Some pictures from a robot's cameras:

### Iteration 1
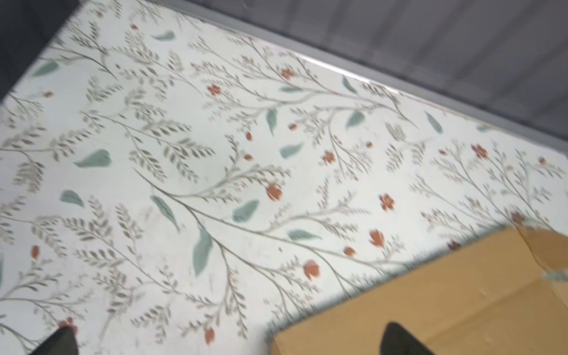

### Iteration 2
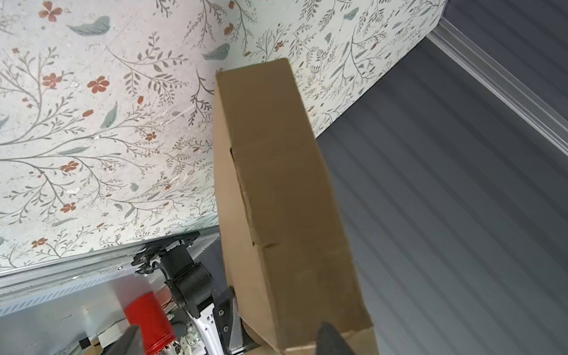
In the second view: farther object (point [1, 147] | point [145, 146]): Point [145, 146].
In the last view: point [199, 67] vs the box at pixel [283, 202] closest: The box at pixel [283, 202].

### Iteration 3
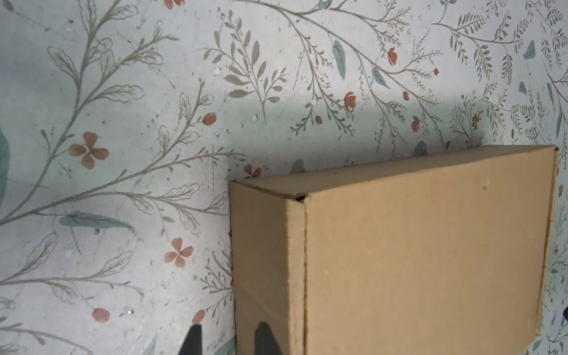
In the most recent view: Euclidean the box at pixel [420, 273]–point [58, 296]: 7.1 in.
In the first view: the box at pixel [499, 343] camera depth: 12.3 in.
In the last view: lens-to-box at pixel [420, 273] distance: 7.3 in.
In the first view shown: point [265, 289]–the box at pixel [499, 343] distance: 8.3 in.
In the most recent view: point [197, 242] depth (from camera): 6.0 in.
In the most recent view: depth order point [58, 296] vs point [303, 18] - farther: Point [303, 18].
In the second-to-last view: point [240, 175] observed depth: 7.1 in.
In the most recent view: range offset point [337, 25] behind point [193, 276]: 1.8 in.
